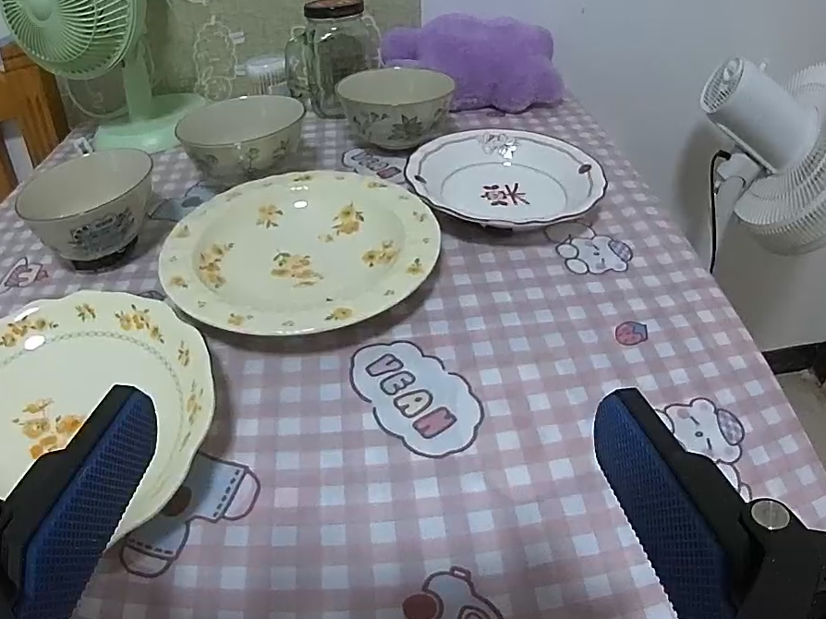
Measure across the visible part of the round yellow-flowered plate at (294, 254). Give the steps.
True size ≈ 20.4 cm
Edges: (158, 268), (440, 239)
Size in the image = √((440 − 158)² + (268 − 239)²) = 283 px
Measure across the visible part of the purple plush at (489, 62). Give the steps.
True size ≈ 21.6 cm
Edges: (384, 59), (553, 65)
Size in the image = √((553 − 384)² + (65 − 59)²) = 169 px
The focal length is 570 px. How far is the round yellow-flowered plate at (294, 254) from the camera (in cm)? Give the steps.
Depth = focal length × true size / size in the image = 570 × 20.4 / 283 = 41.1 cm
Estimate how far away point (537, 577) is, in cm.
22.2
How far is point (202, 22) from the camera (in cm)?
73.1
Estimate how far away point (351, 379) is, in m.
0.340
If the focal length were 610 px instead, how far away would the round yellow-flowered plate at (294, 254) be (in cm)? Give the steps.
Depth = focal length × true size / size in the image = 610 × 20.4 / 283 = 44.0 cm
